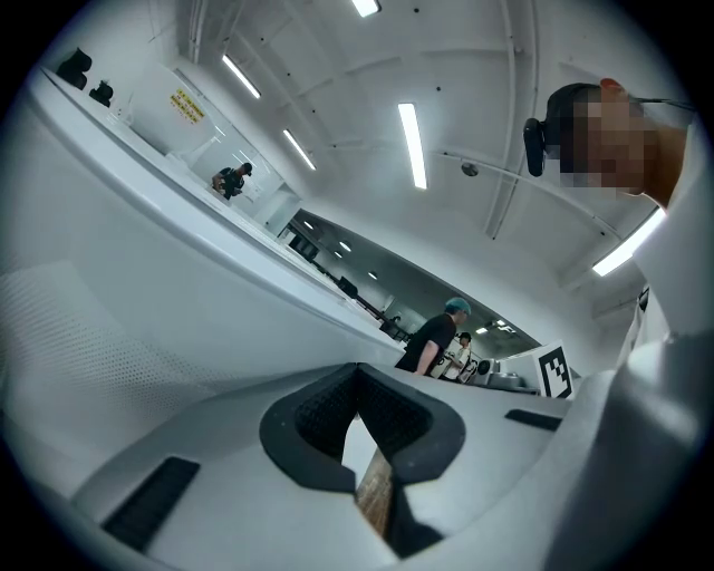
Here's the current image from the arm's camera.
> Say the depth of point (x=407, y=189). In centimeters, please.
331.1 cm
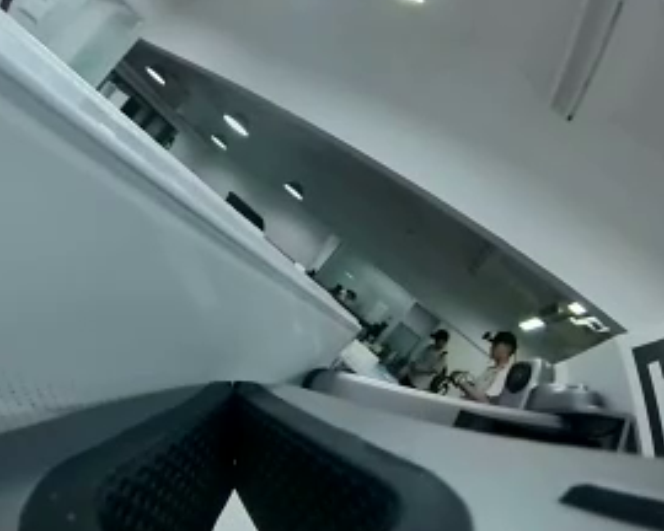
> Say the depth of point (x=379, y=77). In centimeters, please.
334.1 cm
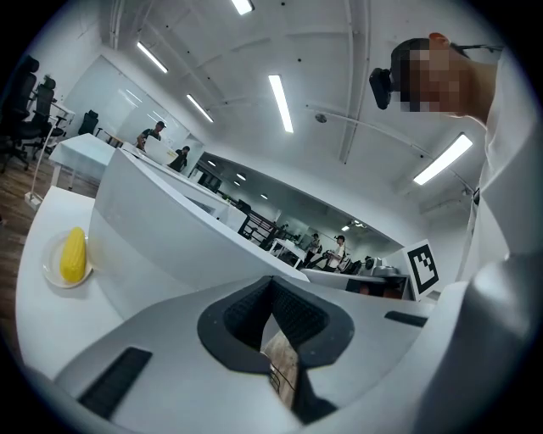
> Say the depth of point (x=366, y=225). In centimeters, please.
288.6 cm
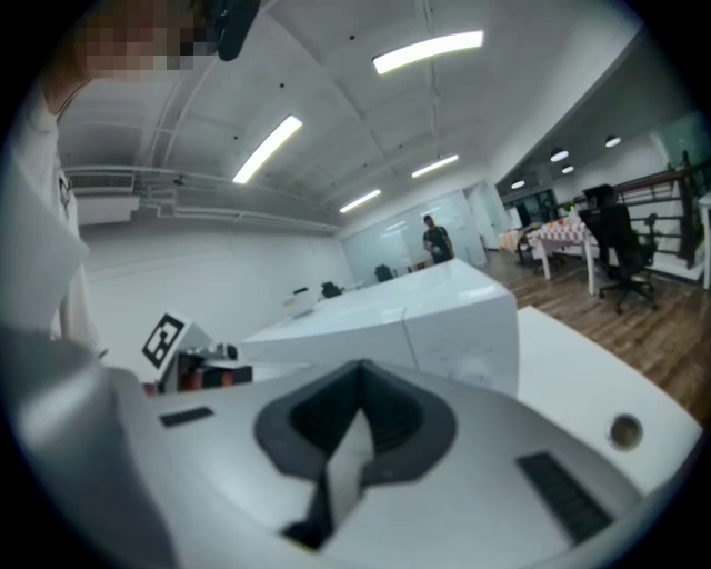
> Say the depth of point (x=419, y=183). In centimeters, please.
459.5 cm
